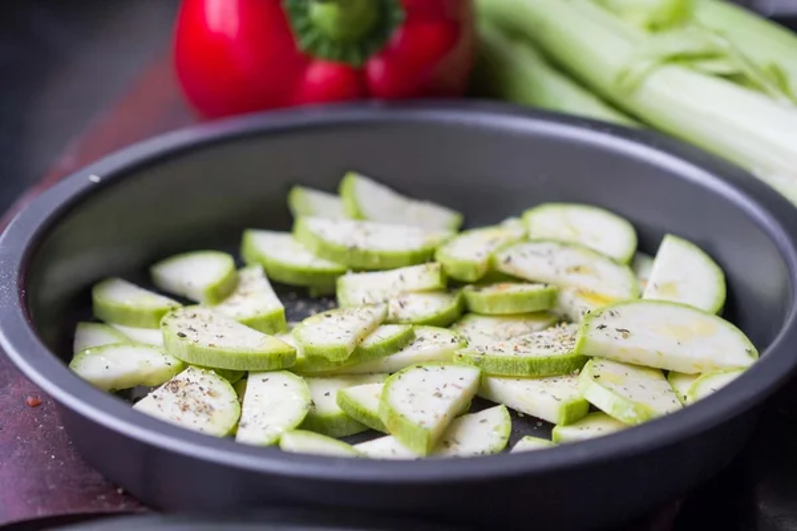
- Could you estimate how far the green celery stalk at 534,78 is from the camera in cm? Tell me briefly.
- It's 69.3 cm away.
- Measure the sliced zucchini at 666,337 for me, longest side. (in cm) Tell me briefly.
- My estimate is 5.8 cm.
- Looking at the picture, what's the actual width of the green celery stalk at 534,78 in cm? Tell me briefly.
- Roughly 2.1 cm.
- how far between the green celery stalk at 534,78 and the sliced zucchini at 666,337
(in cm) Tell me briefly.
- approx 18.5 cm
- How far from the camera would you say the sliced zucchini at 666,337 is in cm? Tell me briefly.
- Estimated at 54.2 cm.
